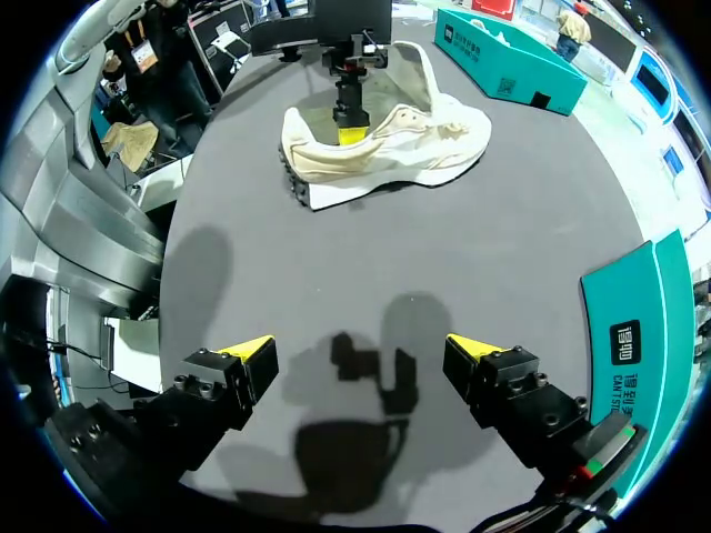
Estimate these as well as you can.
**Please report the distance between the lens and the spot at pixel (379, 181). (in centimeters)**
The camera is 27.9 cm from the spot at pixel (379, 181).

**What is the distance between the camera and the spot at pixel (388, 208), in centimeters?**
Close to 27.9 cm.

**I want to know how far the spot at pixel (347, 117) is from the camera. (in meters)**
It's about 0.189 m away.

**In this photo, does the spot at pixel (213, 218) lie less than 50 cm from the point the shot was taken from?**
Yes

